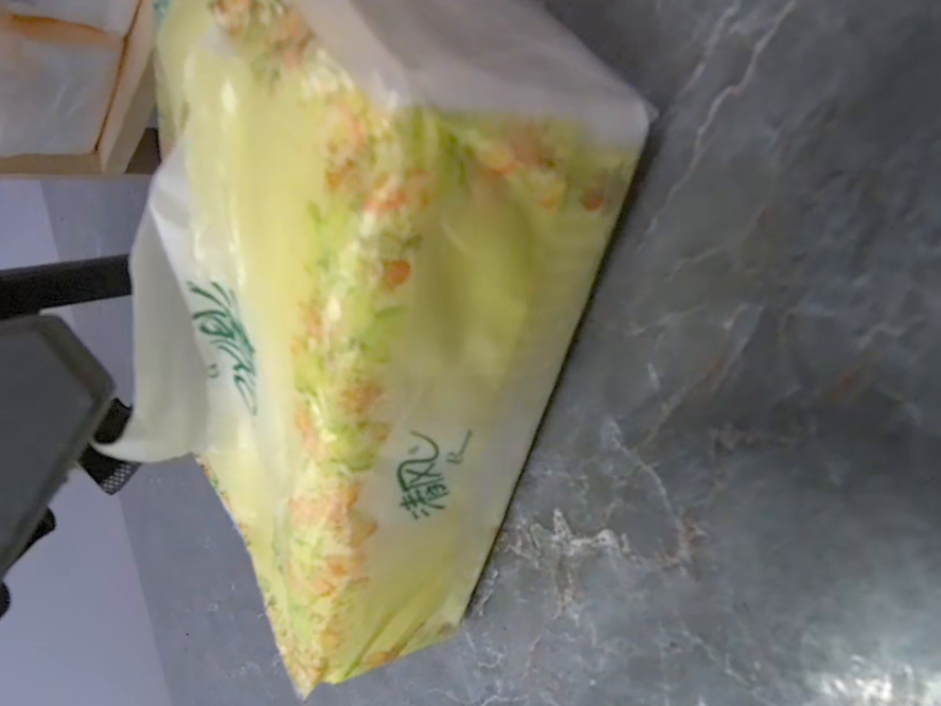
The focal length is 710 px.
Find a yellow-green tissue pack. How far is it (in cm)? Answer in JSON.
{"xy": [400, 138], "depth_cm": 8.6}
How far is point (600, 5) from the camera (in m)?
0.109
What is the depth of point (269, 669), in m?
0.327
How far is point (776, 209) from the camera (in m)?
0.094
